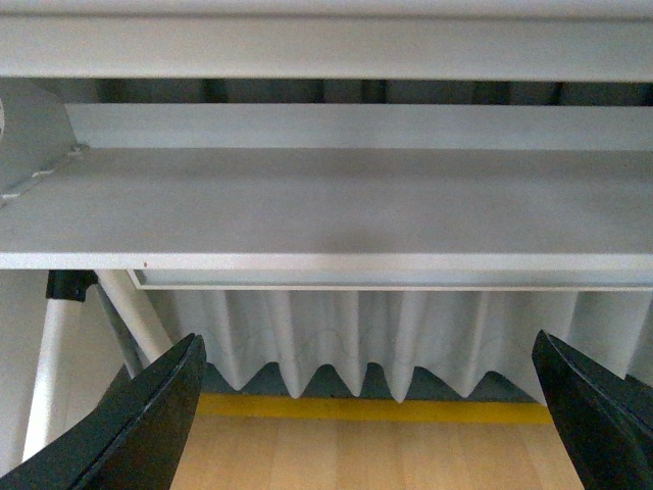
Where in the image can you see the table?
(328, 203)

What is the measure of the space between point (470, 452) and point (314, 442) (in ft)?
0.952

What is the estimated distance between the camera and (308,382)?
0.845 metres

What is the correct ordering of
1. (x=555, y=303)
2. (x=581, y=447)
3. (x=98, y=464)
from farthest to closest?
(x=555, y=303), (x=581, y=447), (x=98, y=464)

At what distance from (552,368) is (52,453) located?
3.84 inches

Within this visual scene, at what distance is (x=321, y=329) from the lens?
2.826ft

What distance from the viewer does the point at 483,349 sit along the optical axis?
80.9 centimetres

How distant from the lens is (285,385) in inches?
33.79

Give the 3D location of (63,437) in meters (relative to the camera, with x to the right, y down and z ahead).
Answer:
(-0.044, 0.031, 0.067)

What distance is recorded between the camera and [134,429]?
0.070m

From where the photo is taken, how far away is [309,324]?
2.801 feet

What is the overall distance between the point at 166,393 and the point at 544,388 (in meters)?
0.084

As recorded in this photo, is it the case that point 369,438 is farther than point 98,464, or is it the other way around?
point 369,438

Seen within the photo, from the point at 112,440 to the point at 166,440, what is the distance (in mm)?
18

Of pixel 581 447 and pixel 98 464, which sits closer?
pixel 98 464

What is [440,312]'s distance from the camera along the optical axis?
866 millimetres

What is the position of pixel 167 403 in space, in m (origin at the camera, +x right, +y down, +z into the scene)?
(-0.031, 0.030, 0.080)

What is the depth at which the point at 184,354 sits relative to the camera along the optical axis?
0.288 ft
